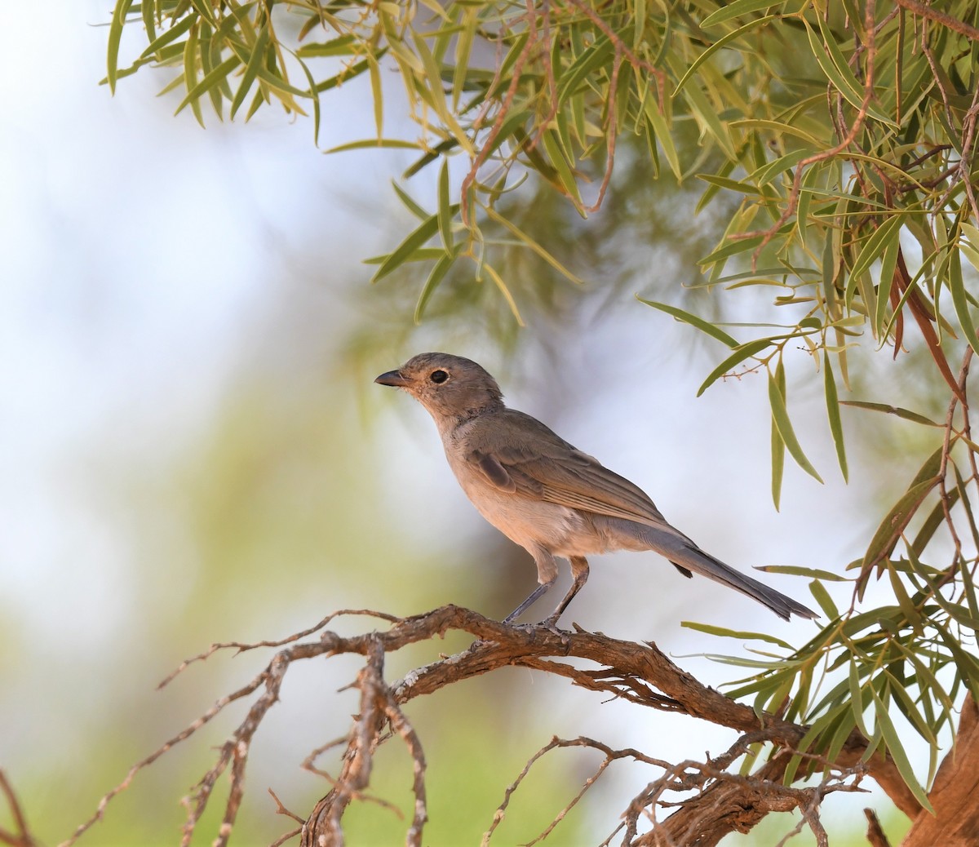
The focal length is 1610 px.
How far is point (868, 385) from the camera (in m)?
0.79
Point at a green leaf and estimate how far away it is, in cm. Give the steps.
Position in the image: (777, 445)
Opposite edges: (775, 510), (779, 357)
Size in pixels = √((779 - 775)² + (510 - 357)²) = 153 px
Actual size ≈ 4.7 cm
Depth = focal length × actual size / size in pixels = 1610 × 4.7 / 153 = 49.5 cm
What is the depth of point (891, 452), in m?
0.86
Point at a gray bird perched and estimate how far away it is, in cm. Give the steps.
Position in the image: (550, 485)
Opposite edges: (382, 376), (812, 615)
Size in pixels = √((812 - 382)² + (615 - 376)²) = 492 px
Actual size ≈ 18.6 cm
Depth = focal length × actual size / size in pixels = 1610 × 18.6 / 492 = 60.9 cm
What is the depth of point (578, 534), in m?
0.60
